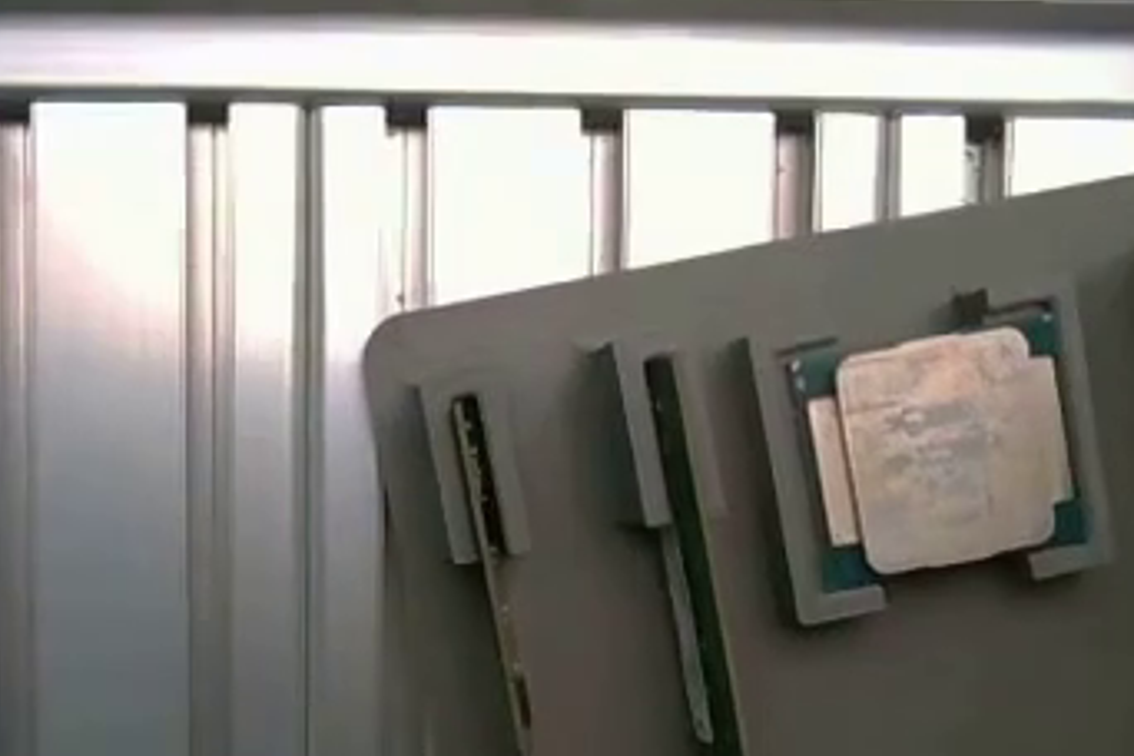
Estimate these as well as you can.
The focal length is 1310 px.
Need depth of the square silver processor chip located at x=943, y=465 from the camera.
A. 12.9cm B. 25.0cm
B
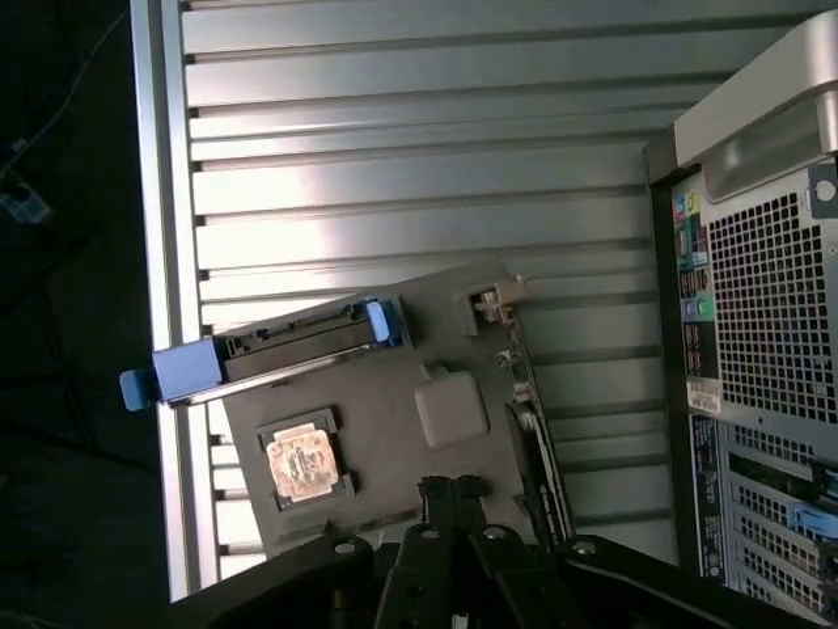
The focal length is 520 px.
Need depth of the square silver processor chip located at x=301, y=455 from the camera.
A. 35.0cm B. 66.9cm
A
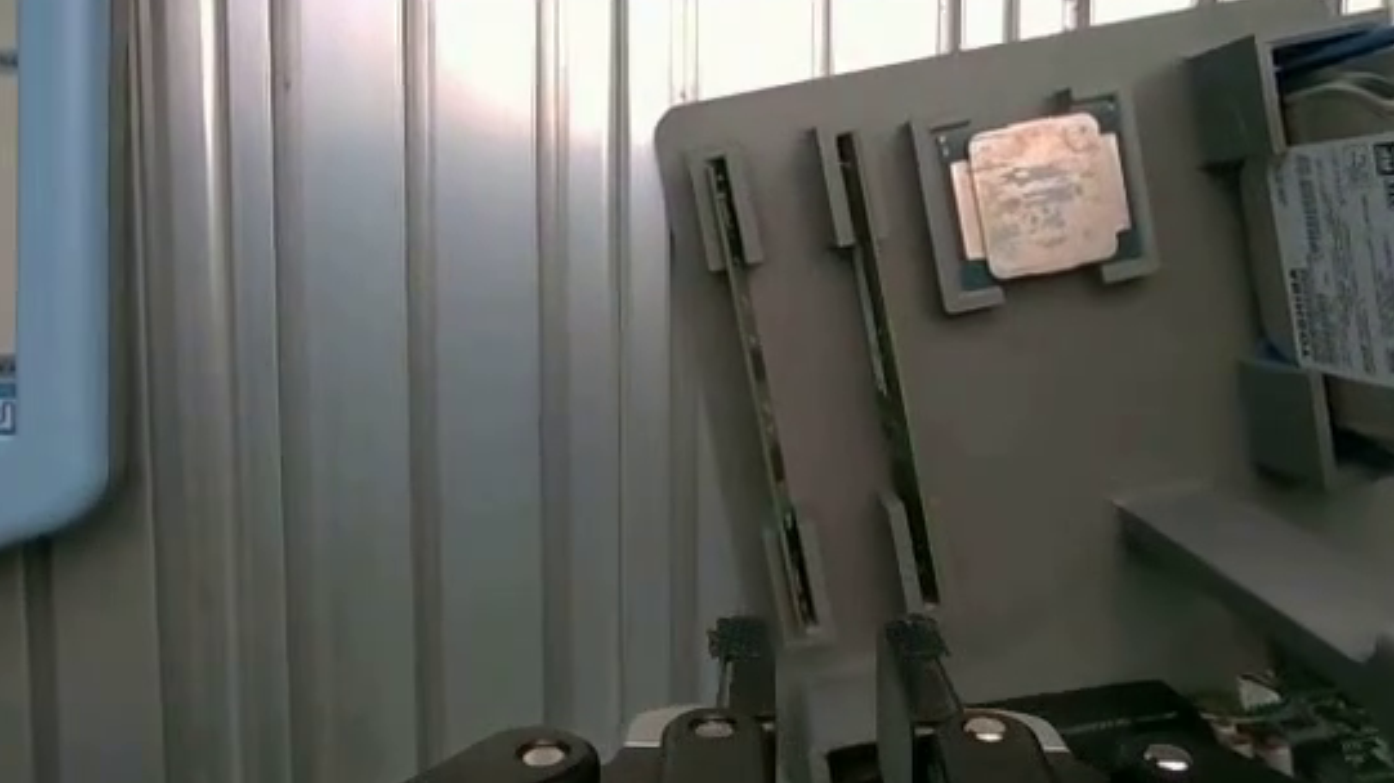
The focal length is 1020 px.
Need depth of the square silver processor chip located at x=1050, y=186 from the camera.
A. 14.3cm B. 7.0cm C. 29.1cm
C
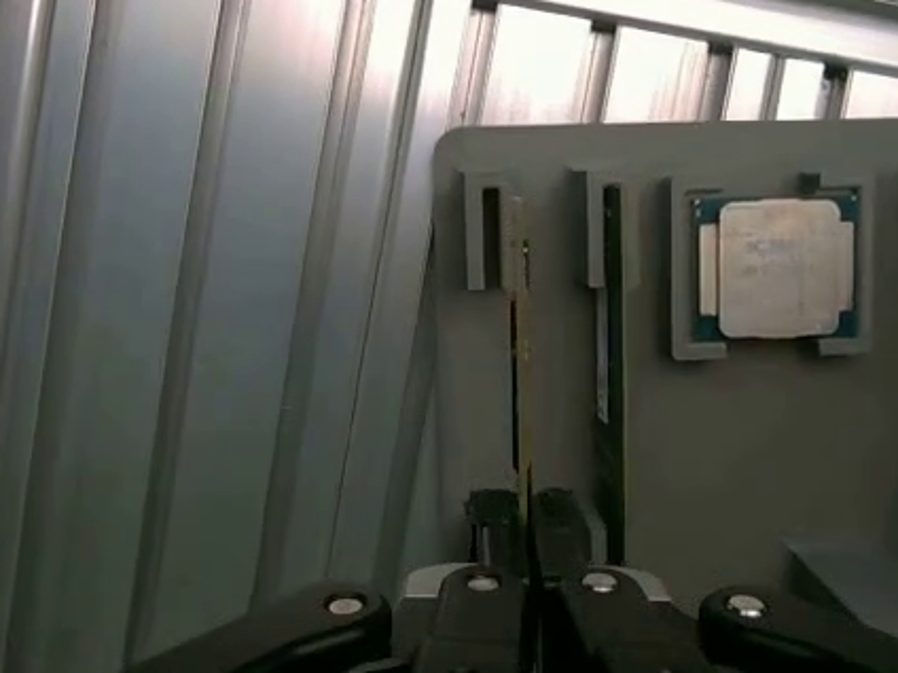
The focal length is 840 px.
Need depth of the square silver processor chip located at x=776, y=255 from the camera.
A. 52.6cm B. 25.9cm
B
